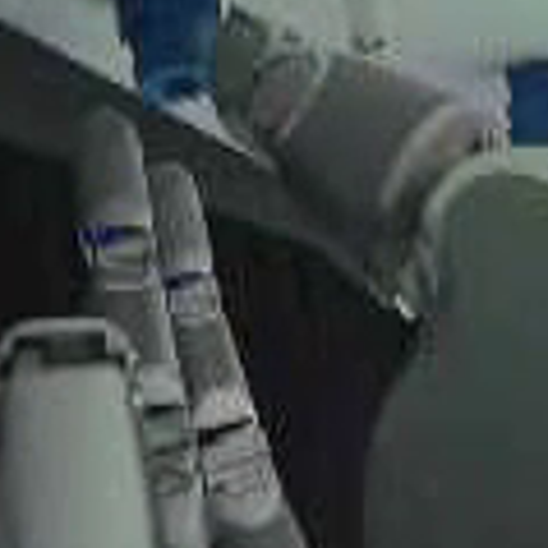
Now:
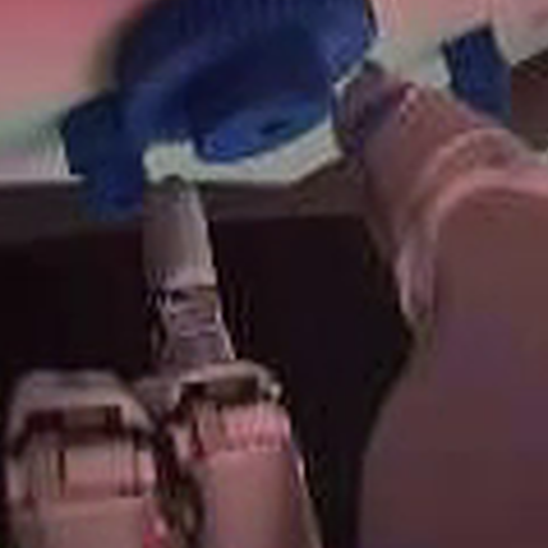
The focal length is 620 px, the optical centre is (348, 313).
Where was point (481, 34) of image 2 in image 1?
out of view
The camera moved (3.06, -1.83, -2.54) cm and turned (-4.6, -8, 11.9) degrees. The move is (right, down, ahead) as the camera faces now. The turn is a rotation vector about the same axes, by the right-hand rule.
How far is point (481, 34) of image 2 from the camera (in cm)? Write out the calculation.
Same point in image 1: out of view, so can't triangulate
Estimated depth ≈ 19.4 cm
